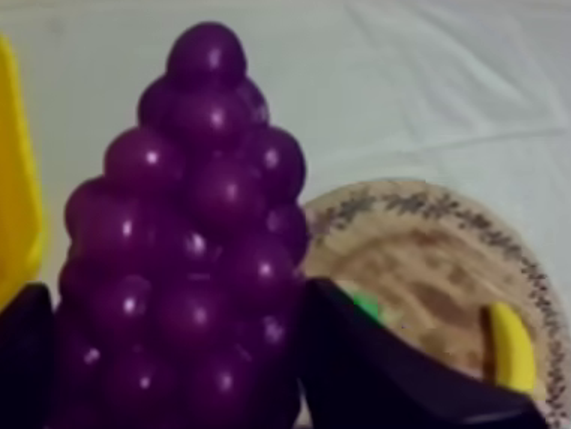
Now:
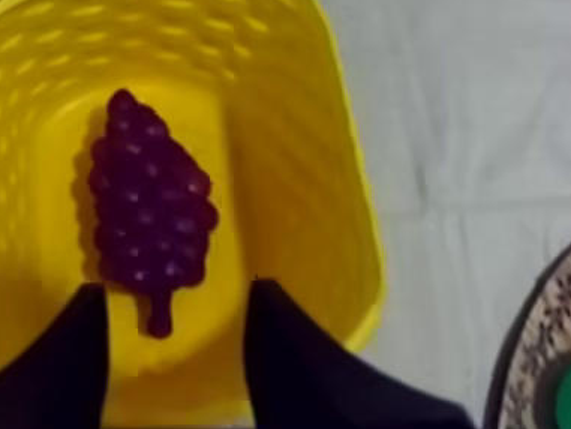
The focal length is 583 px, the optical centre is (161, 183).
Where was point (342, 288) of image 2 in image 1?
[22, 247]
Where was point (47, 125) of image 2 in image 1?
out of view
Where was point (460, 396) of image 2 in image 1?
hidden
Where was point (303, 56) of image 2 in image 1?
[1, 82]
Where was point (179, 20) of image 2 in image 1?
out of view
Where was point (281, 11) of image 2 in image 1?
out of view
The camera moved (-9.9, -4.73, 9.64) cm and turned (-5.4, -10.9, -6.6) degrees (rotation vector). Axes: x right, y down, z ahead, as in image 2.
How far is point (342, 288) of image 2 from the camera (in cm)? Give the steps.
In image 1: (22, 247)
Lens distortion: too large to triangulate
Depth by eye ≈ 24.7 cm
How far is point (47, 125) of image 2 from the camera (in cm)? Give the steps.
In image 1: out of view, so can't triangulate
Depth by eye ≈ 37.2 cm
